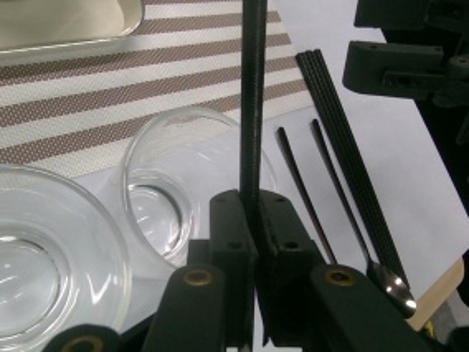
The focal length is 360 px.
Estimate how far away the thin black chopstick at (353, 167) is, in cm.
32.8
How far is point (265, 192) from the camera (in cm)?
11.3
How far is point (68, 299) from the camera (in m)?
0.188
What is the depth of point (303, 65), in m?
0.323
